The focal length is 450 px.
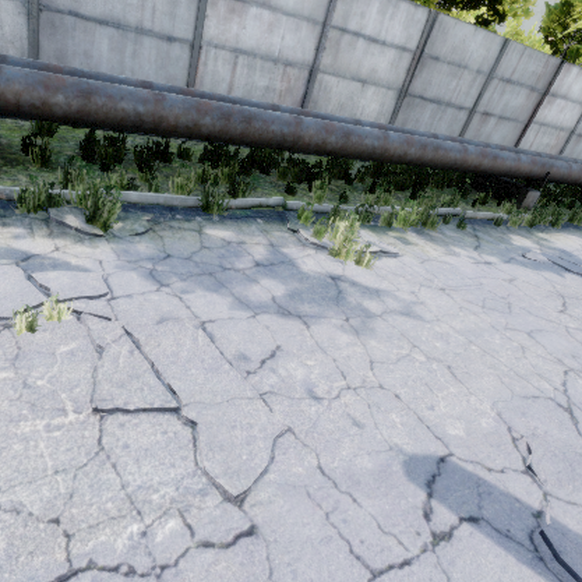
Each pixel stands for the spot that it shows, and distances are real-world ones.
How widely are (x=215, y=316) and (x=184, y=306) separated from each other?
0.30 metres

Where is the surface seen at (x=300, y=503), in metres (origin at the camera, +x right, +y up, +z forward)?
(0.04, -1.26, 2.67)

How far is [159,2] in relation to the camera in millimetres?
7952

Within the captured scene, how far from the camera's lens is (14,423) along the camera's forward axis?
2517 mm

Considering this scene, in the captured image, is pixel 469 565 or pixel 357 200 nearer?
pixel 469 565

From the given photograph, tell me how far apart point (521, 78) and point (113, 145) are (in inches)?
489

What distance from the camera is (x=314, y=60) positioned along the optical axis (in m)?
10.2

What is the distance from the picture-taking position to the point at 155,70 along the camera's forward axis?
27.9ft

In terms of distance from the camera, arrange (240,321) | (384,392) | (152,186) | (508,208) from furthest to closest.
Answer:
1. (508,208)
2. (152,186)
3. (240,321)
4. (384,392)

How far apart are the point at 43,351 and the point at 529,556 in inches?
136

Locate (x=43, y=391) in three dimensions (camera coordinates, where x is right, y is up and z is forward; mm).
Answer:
(-1629, -662, 2781)

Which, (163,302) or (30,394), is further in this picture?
(163,302)

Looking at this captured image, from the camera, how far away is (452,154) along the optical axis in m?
9.73

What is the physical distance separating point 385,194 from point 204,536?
7.53 metres

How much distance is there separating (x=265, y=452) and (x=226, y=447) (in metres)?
0.26

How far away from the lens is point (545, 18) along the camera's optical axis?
1813 centimetres

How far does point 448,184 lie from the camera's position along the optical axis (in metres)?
12.3

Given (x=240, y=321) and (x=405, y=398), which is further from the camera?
(x=240, y=321)

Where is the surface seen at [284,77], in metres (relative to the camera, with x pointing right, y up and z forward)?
(-0.21, 4.76, 10.03)

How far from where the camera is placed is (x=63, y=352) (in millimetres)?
3131

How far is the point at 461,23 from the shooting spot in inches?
458

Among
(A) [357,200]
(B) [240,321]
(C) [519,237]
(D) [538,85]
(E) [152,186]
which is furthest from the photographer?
(D) [538,85]

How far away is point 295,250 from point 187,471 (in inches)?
148
